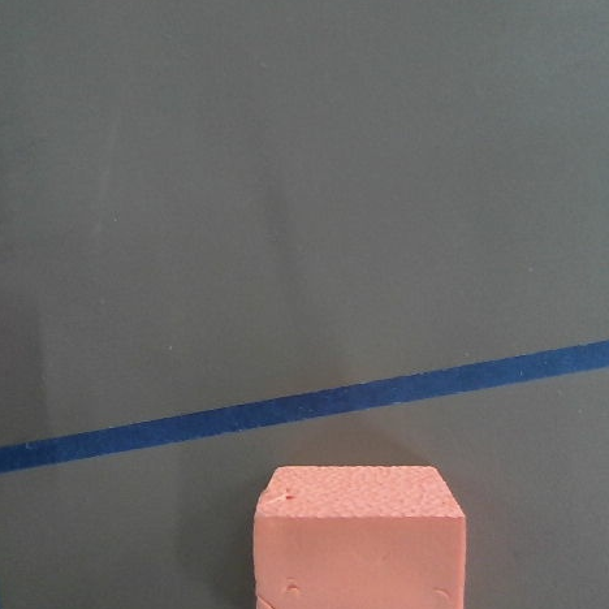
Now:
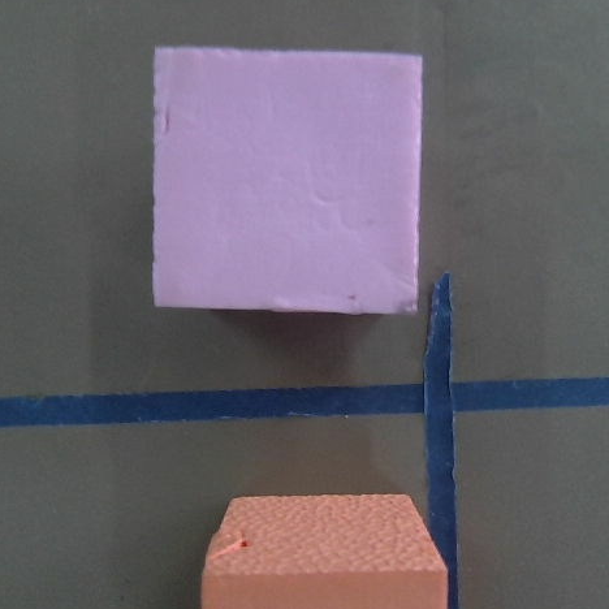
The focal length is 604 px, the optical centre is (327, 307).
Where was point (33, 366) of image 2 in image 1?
out of view
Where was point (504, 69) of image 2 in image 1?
out of view
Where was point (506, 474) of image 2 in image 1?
[28, 526]
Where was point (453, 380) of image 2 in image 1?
out of view
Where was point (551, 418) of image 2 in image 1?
[60, 472]
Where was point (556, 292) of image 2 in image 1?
[51, 361]
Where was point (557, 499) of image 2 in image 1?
[75, 543]
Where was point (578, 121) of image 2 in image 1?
[50, 212]
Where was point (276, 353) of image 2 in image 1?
out of view
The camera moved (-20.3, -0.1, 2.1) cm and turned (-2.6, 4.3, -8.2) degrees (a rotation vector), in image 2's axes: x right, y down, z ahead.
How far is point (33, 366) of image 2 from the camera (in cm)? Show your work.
In image 1: out of view, so can't triangulate
Depth by eye ≈ 19.8 cm
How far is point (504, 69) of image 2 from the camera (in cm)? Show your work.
In image 1: out of view, so can't triangulate
Depth by eye ≈ 20.2 cm
